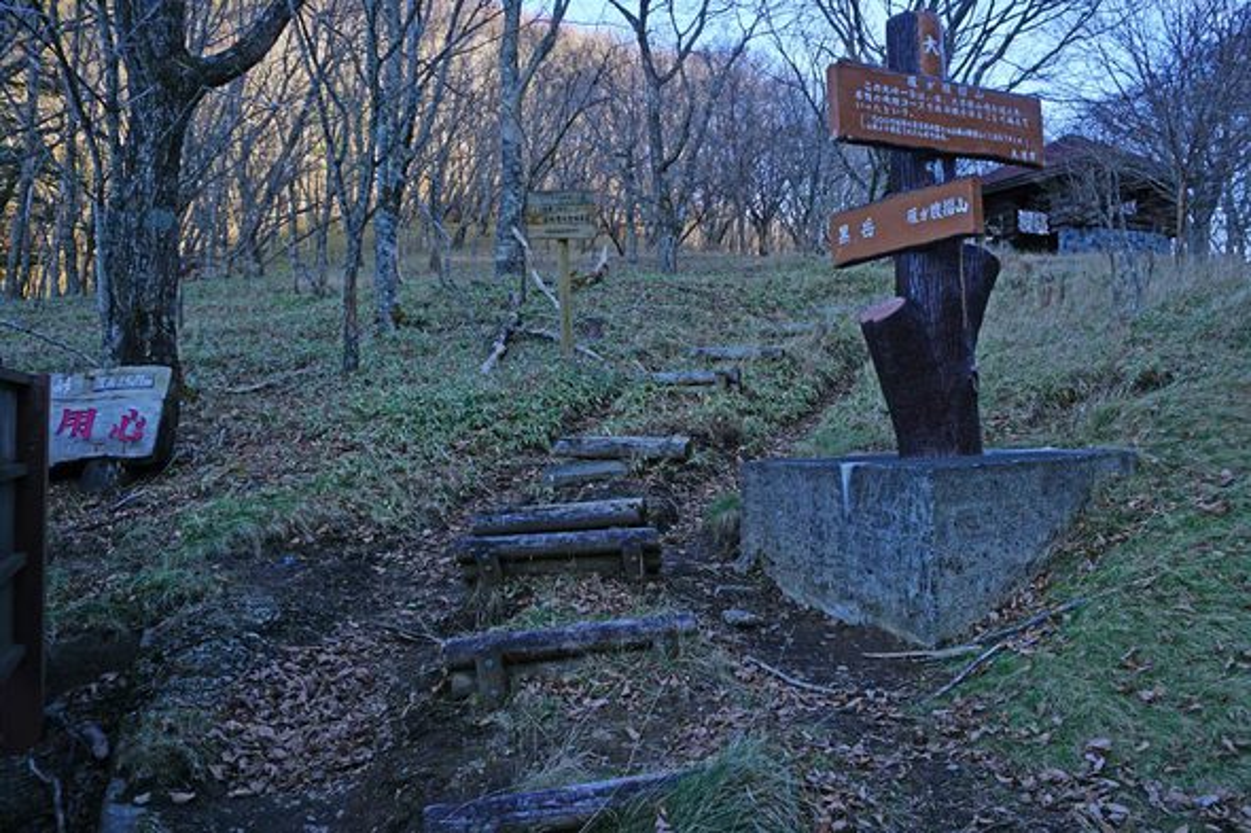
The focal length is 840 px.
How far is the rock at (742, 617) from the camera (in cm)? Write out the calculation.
Opposite edges: (721, 616), (764, 621)
Actual size ≈ 28.0 cm
Apparent size = √((764 - 721)² + (621 - 616)²) = 43 px
Distance = focal length · actual size / apparent size = 840 · 28.0 / 43 = 547.0 cm
